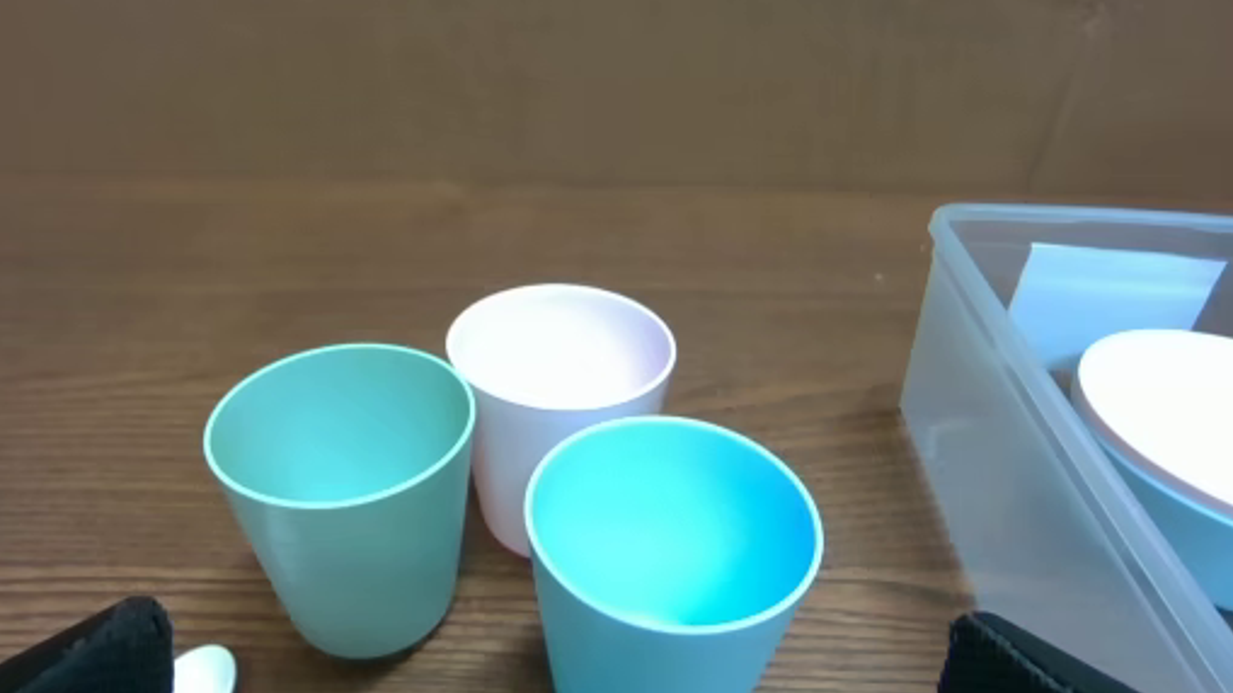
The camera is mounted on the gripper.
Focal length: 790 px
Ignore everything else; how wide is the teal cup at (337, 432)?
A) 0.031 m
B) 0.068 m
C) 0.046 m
B)

